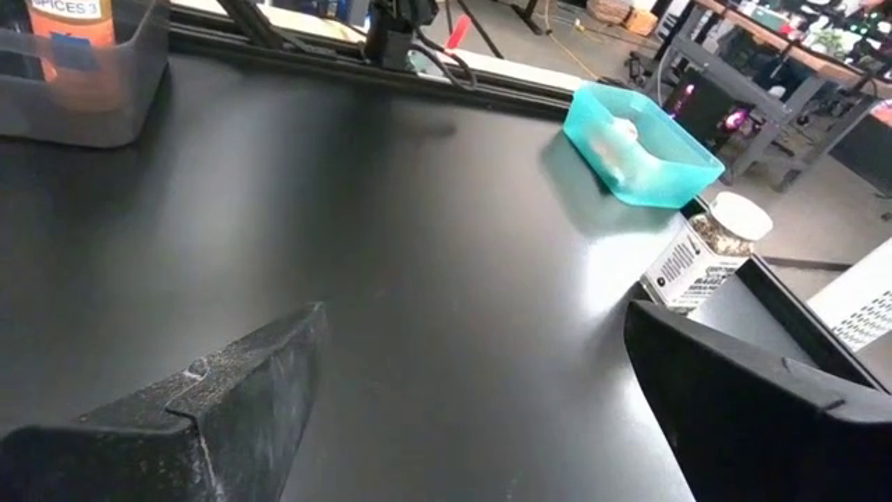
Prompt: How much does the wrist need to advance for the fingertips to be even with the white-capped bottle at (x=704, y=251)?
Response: Roughly 24.2 cm ahead of the tips.

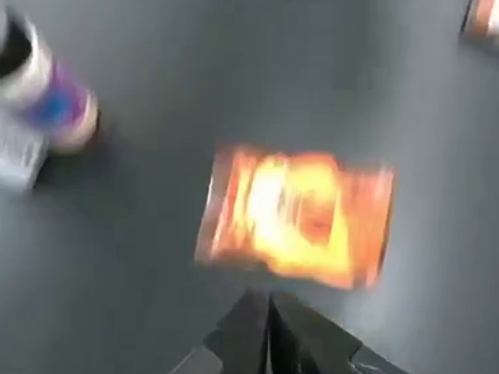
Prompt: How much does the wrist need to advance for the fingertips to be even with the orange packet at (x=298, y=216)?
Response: Roughly 17.3 cm ahead of the tips.

